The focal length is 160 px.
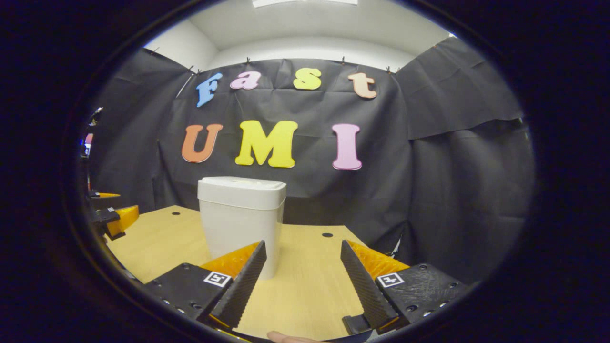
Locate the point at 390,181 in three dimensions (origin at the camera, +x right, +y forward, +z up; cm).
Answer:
(50.1, 81.0, -4.0)

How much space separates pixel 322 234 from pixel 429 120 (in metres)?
0.929

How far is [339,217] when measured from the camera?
0.834 m

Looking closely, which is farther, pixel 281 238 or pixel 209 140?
pixel 209 140

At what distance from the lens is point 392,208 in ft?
2.632

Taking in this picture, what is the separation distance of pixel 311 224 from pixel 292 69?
120.6 cm

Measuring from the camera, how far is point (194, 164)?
0.788 meters

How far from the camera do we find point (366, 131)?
81.2 centimetres

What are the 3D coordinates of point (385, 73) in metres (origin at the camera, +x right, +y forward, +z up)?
(0.627, 0.816, 0.913)

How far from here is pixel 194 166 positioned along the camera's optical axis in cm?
78.8

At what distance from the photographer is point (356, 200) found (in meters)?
0.830

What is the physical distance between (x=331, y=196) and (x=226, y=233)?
0.629m

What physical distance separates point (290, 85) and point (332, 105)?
1.071ft

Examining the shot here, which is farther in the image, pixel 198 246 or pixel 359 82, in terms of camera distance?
pixel 359 82

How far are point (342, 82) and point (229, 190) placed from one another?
103.9 cm

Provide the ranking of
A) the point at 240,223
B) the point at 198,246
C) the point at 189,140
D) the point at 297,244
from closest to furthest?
the point at 240,223
the point at 198,246
the point at 297,244
the point at 189,140

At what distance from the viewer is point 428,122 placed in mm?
611

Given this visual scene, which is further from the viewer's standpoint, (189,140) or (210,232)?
(189,140)

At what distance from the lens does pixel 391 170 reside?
813 millimetres

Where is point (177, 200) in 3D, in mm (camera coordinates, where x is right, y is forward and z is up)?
(-917, 774, -200)

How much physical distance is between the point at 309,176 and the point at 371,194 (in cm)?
38.7

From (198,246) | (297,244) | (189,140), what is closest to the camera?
(198,246)

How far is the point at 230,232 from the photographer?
0.949ft
